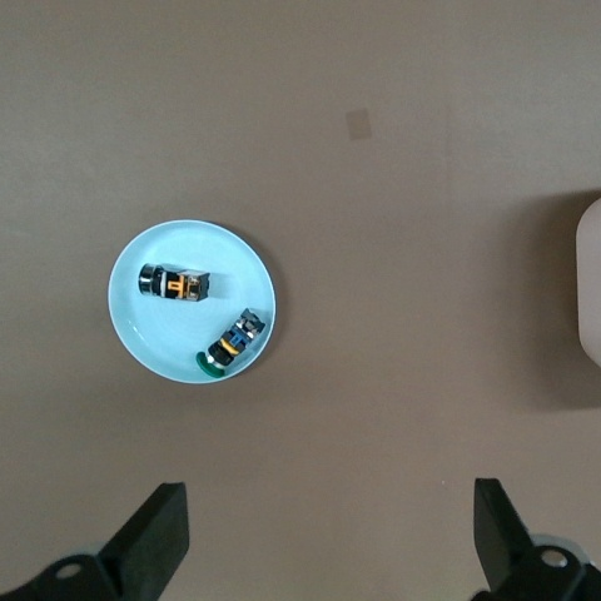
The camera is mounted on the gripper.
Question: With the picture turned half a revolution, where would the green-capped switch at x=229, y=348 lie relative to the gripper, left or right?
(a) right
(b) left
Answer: (a) right

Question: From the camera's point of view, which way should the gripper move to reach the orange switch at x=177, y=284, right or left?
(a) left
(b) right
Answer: (a) left

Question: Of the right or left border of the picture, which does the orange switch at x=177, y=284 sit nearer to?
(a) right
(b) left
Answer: (b) left

